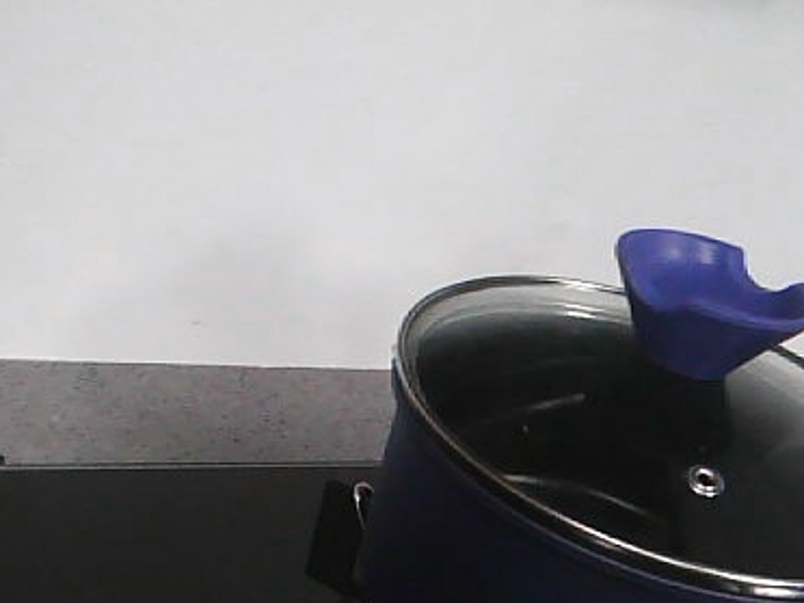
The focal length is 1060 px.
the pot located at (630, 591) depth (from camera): 0.268 metres
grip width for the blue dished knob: 0.045 metres
